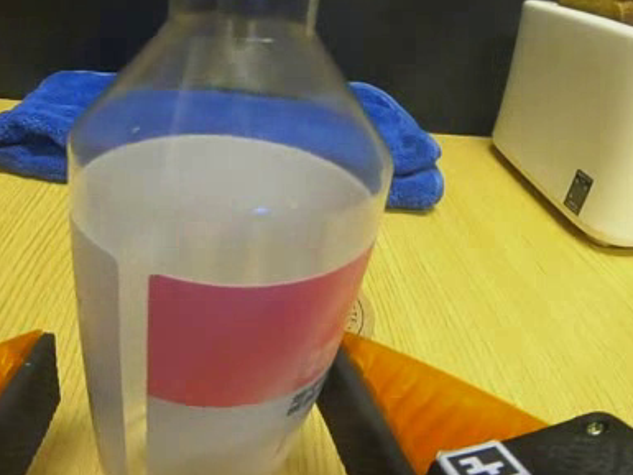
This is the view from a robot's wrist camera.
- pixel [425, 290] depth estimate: 28 centimeters.
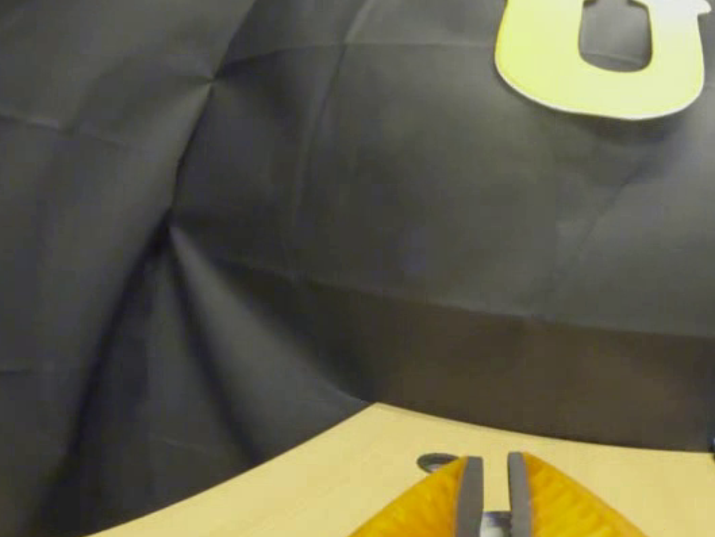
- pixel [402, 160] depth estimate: 61 centimeters.
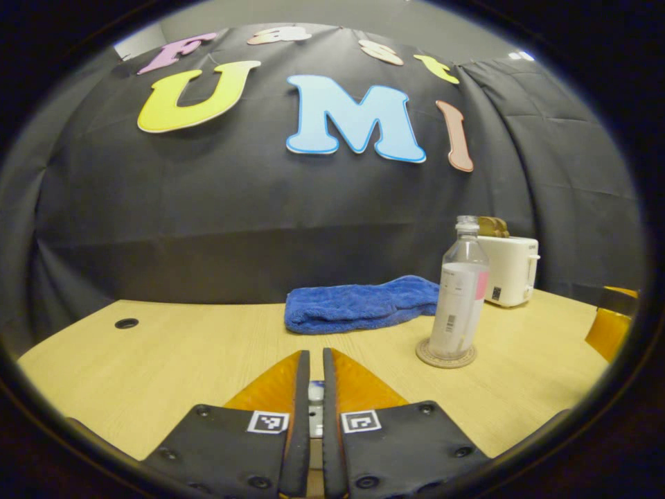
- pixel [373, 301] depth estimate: 47 centimeters.
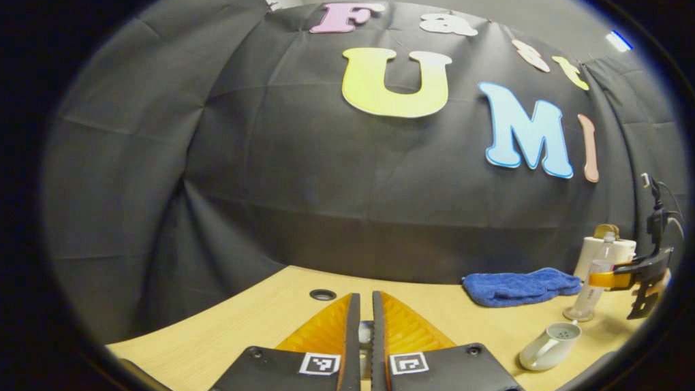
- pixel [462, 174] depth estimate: 55 centimeters.
